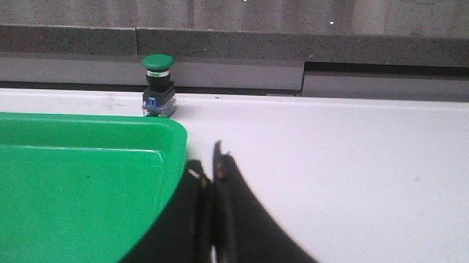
Q1. tool tip to the green tray @ [52, 195], distance please
(A) 297 millimeters (B) 598 millimeters
A1. A

